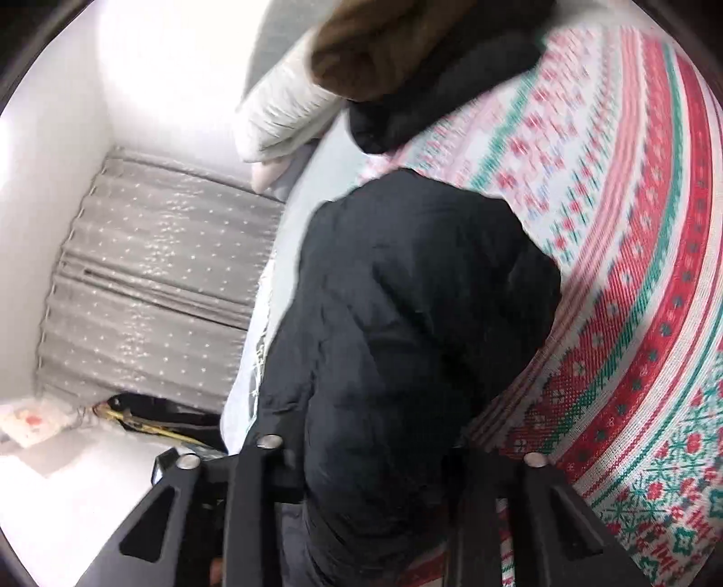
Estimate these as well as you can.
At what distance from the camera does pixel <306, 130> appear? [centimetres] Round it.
Approximately 103 cm.

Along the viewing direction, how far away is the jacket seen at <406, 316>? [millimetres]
About 73 mm.

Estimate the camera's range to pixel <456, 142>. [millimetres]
It's roughly 228 mm from the lens.

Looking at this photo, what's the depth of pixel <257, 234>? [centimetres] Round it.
I'd estimate 243 cm.

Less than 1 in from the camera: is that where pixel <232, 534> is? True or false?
false

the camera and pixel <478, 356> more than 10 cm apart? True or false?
false

